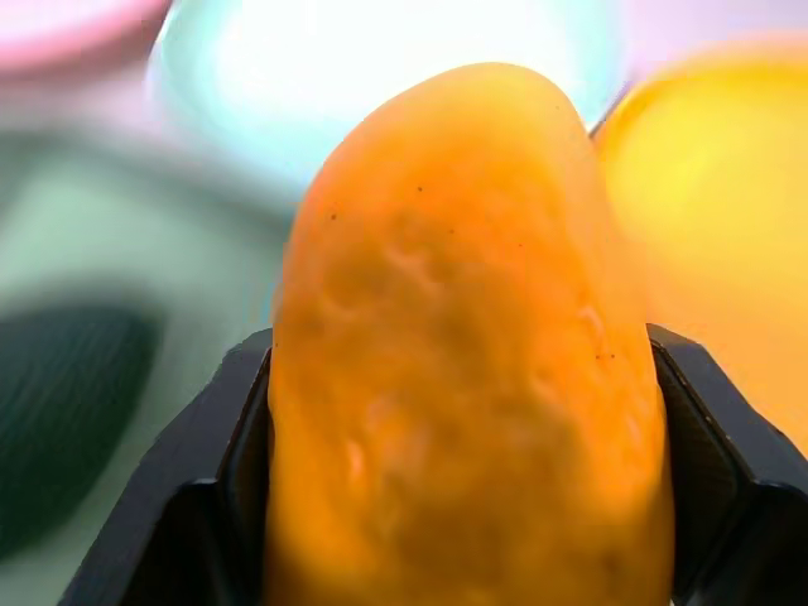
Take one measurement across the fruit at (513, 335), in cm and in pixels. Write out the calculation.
Real span ≈ 5.2 cm
Opposite edges: (274, 335), (647, 335)
Span in pixels = 647 - 274 = 373 px
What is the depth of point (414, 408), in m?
0.06
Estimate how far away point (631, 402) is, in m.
0.06
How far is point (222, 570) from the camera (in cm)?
6.0
